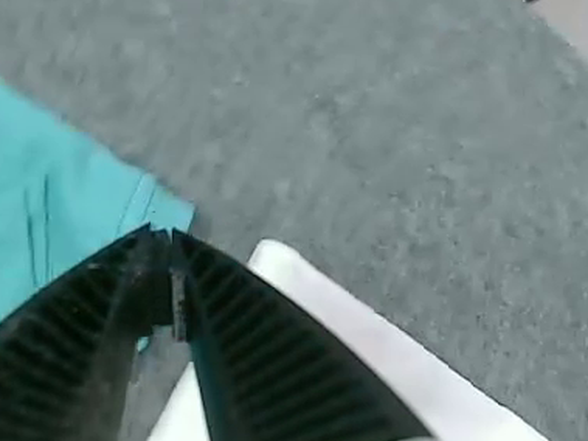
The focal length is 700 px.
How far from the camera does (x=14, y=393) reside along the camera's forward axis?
9.0cm

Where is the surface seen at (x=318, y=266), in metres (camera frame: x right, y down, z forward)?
(0.011, 0.020, 0.325)

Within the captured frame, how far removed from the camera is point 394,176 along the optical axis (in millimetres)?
354

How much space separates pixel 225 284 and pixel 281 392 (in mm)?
28

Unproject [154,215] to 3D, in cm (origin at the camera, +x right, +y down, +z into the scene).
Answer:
(-5.8, -0.2, 28.8)

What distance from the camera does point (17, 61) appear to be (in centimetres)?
26.7

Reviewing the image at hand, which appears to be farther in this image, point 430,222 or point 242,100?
point 430,222

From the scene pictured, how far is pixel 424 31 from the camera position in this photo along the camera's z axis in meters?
0.376

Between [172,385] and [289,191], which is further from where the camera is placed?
[289,191]

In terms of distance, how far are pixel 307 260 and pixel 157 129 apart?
9.0 centimetres

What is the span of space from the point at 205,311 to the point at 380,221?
0.240 m

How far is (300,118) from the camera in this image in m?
0.331

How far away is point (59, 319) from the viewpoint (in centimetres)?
10.5

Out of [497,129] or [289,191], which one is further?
[497,129]

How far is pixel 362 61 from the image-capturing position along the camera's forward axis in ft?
1.159

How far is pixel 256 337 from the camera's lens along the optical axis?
0.107 m

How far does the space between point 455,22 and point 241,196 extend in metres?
0.166

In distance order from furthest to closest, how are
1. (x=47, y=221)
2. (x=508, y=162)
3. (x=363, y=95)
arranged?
(x=508, y=162) > (x=363, y=95) > (x=47, y=221)

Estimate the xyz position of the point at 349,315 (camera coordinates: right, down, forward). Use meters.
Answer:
(0.023, 0.041, 0.312)

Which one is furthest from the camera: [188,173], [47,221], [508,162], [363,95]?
[508,162]

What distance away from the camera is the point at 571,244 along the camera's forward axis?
0.409m

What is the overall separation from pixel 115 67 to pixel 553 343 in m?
0.265
